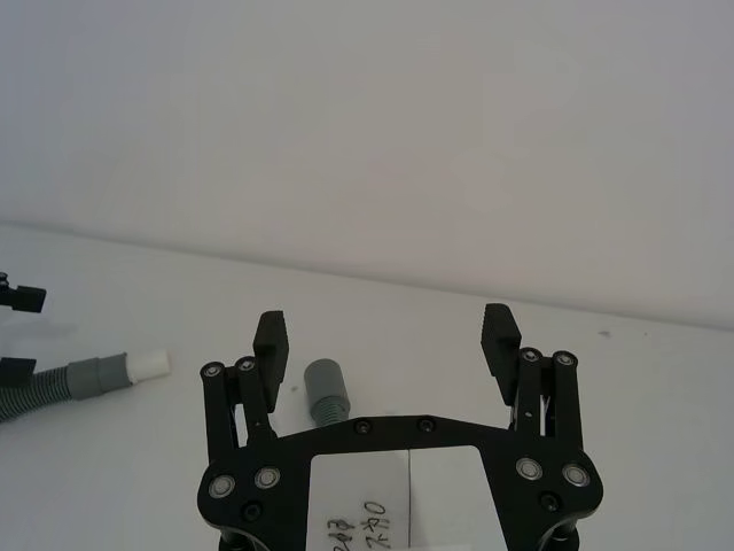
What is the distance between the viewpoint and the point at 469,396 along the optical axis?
1.192ft

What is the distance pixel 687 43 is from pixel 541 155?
12.2cm

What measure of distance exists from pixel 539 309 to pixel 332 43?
1.051 feet

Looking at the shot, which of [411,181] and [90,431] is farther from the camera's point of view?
[411,181]

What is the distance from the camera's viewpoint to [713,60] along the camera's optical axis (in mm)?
324

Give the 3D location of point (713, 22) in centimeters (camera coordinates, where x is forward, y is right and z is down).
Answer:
(31.4, 24.1, -17.7)

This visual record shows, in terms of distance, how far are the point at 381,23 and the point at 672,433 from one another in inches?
15.26

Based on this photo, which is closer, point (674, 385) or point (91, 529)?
point (91, 529)

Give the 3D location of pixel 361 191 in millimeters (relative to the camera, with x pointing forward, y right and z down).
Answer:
(426, -7, -80)

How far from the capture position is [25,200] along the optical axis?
1.622ft

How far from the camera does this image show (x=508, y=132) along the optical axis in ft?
1.238

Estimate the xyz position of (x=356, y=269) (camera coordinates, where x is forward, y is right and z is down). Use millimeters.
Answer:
(483, -14, -7)

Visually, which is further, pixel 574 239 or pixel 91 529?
pixel 574 239

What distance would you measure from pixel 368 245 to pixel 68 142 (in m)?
0.318

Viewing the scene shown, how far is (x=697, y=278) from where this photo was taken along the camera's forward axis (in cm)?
43.4

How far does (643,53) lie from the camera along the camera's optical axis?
1.078ft

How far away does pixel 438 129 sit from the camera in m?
0.381

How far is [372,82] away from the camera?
37.0cm

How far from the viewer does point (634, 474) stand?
0.313 m

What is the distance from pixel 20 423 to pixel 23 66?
32.1 cm

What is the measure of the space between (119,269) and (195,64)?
0.720ft
